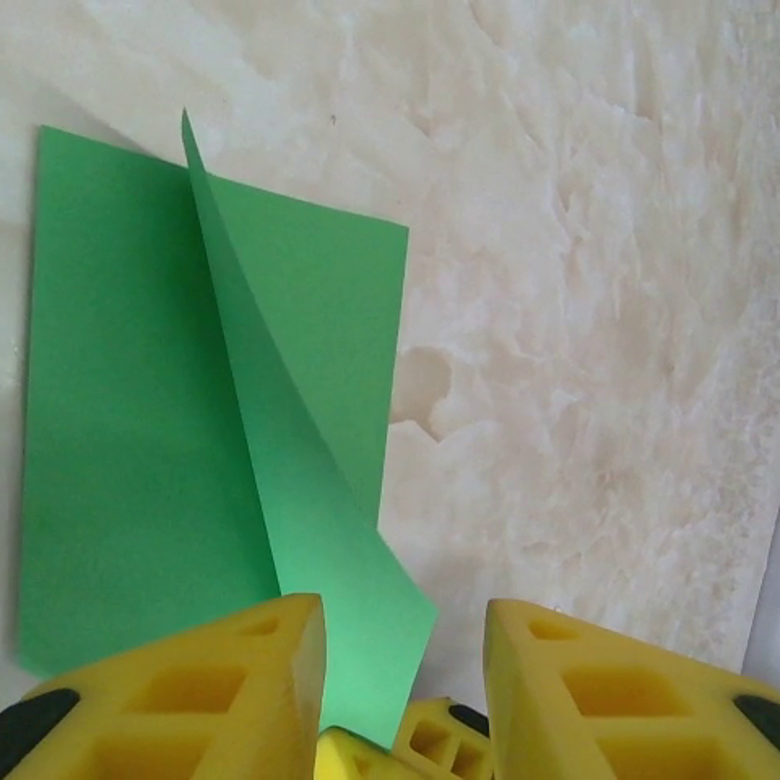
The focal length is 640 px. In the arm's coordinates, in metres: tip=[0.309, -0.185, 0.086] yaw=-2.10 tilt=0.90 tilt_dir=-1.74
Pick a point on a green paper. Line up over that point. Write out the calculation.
Green paper: pixel (145, 545)
Where the gripper would land: (155, 514)
Error right in the picture ≈ -0.003 m
Error up in the picture ≈ -0.006 m
Picture right, in the arm's axes = (cos(yaw), sin(yaw)) = (cos(-2.10), sin(-2.10)) = (-0.505, -0.863)
Picture up, in the arm's axes = (-sin(yaw), cos(yaw)) = (0.863, -0.505)
Move = error right × picture right + error up × picture up = -0.003 × (-0.505, -0.863) + (-0.006) × (0.863, -0.505) = (-0.004, 0.006) m
Goal = tip + move = (0.309, -0.185) + (-0.004, 0.006) = (0.305, -0.179) m
Distance to move = √((-0.004)² + 0.006²) = 0.007 m
Lined up before moving (within 0.02 m)? 0.007 < 0.02, so yes
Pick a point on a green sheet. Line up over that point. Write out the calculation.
Green sheet: pixel (225, 337)
Where the gripper would land: (155, 514)
Error right in the picture ≈ 0.015 m
Error up in the picture ≈ 0.038 m
Picture right, in the arm's axes = (cos(yaw), sin(yaw)) = (cos(-2.10), sin(-2.10)) = (-0.505, -0.863)
Picture up, in the arm's axes = (-sin(yaw), cos(yaw)) = (0.863, -0.505)
Move = error right × picture right + error up × picture up = 0.015 × (-0.505, -0.863) + 0.038 × (0.863, -0.505) = (0.025, -0.032) m
Goal = tip + move = (0.309, -0.185) + (0.025, -0.032) = (0.334, -0.217) m
Distance to move = √(0.025² + (-0.032)²) = 0.041 m
Lined up before moving (within 0.02 m)? 0.041 ≥ 0.02, so no
